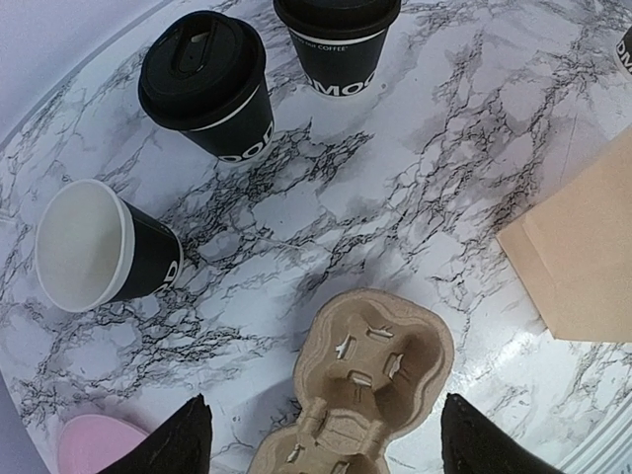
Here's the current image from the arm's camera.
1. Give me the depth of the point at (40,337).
I'd estimate 0.282 metres.
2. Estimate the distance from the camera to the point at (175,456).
The depth is 0.068 metres.
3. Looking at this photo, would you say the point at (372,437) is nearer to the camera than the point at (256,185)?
yep
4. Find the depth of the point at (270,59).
Looks like 0.302 metres.
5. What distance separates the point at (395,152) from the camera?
Close to 0.281 metres.
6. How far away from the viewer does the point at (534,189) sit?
Close to 0.269 metres.
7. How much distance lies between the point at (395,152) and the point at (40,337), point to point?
Around 0.435 metres, point to point.
